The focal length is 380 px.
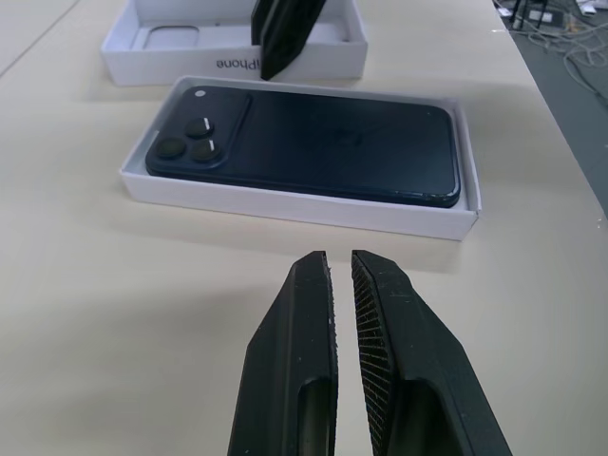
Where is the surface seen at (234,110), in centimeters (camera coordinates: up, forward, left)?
(7.0, 22.1, 4.1)

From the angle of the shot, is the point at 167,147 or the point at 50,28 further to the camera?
the point at 50,28

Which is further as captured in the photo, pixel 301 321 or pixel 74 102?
pixel 74 102

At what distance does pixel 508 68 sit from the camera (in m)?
0.286

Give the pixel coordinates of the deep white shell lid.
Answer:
(237, 44)

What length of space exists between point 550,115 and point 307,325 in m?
0.267

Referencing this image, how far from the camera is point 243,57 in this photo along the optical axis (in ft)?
0.839

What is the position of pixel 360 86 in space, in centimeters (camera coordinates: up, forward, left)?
(10.2, 26.6, -4.0)

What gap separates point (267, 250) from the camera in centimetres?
18.1

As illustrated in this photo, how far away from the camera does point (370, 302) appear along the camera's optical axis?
0.076 m

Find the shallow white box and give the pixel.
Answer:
(286, 204)

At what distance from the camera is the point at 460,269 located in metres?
0.175

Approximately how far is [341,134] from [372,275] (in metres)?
0.145

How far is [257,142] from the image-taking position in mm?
203

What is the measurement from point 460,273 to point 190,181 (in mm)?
137

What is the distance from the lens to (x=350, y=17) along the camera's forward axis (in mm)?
286

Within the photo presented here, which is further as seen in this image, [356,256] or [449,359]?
[356,256]

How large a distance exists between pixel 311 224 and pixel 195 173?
0.211 feet

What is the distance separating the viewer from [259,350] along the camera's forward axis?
0.212 ft
